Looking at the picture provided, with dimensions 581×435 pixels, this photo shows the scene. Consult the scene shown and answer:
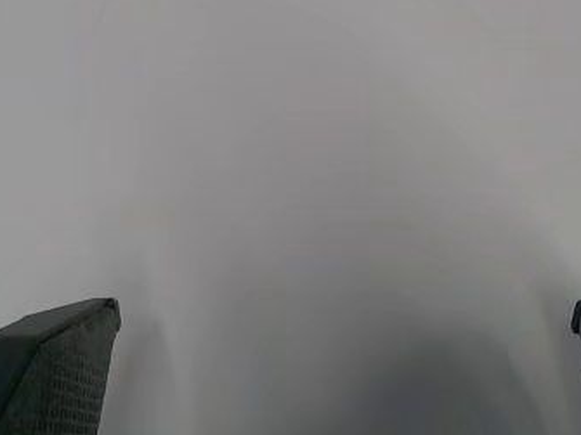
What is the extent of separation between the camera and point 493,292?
0.386ft

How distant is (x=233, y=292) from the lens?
0.119 meters

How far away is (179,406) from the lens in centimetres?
10.6

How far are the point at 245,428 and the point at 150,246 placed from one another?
0.133 feet

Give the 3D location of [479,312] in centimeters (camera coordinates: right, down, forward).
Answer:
(3.2, 1.6, 11.5)

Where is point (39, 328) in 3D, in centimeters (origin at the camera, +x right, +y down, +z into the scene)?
(-2.9, 1.3, 7.8)

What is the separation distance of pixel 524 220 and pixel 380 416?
1.89 inches

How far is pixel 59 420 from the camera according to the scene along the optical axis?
0.075 meters

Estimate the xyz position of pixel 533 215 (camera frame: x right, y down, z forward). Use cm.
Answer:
(4.5, 0.0, 12.8)

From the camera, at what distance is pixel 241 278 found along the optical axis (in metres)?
0.121

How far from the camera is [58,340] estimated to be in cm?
7.7

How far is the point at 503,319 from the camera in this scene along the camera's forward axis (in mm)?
114

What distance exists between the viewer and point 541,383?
0.107m

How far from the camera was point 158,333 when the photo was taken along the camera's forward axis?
0.115 m

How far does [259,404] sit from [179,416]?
0.041 feet
